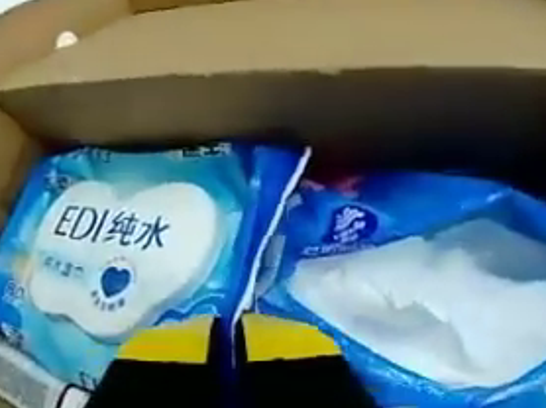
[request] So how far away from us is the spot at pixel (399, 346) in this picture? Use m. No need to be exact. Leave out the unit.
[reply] 0.11
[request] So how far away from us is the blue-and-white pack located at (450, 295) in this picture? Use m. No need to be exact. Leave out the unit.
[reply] 0.11
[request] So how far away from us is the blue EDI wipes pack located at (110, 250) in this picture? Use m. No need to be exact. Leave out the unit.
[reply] 0.16
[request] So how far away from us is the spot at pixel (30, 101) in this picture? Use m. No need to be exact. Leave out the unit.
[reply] 0.17
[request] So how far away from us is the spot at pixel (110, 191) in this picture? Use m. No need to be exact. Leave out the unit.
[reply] 0.18
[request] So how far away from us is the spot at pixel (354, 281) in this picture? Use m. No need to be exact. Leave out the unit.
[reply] 0.12
